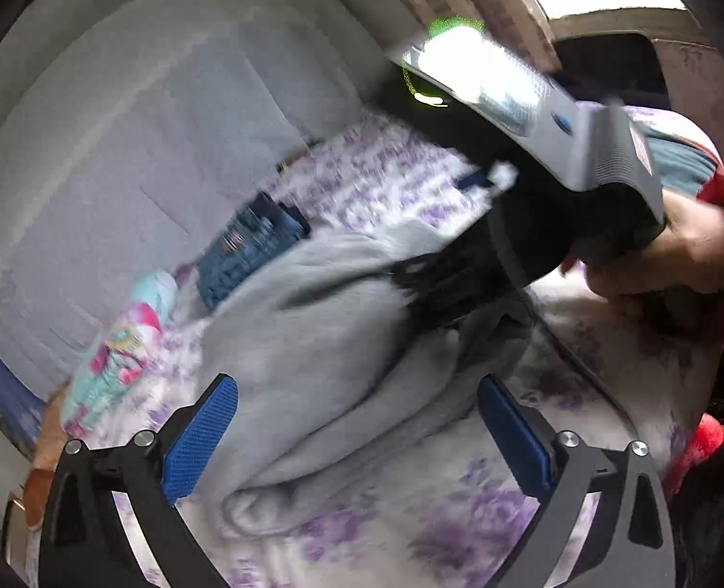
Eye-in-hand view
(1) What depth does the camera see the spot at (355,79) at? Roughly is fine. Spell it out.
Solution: six hundred ninety-eight millimetres
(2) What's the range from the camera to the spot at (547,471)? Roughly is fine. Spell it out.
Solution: fifty-six millimetres
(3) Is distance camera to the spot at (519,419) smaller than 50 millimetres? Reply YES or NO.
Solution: NO
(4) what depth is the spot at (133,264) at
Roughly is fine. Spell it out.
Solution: seven hundred three millimetres
